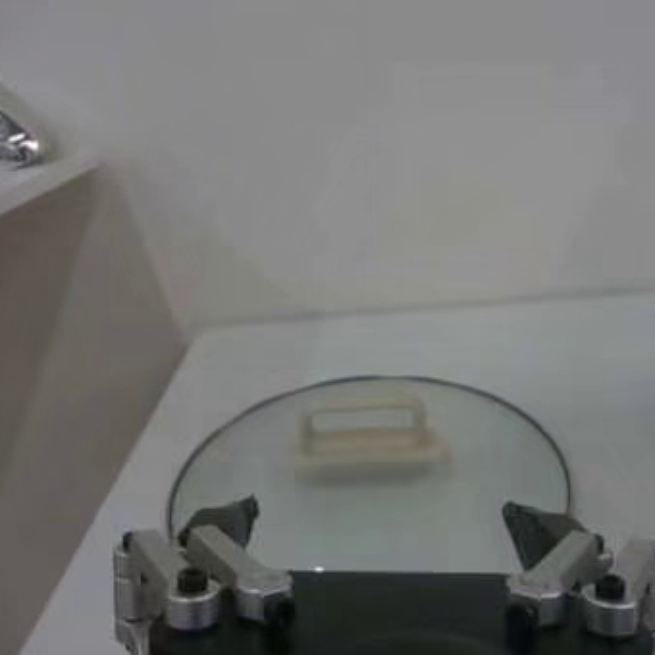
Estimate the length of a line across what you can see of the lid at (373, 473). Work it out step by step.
True size ≈ 28.3 cm
Edge pixels: (182, 471), (567, 477)
Apparent size = √((567 − 182)² + (477 − 471)²) = 385 px
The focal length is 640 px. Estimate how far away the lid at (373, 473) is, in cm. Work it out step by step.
Depth = focal length × true size / apparent size = 640 × 28.3 / 385 = 47.0 cm
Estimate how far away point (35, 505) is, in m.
0.851
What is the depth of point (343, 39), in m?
0.593
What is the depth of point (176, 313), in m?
0.724
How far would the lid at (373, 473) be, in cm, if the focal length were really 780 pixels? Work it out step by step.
Depth = focal length × true size / apparent size = 780 × 28.3 / 385 = 57.3 cm
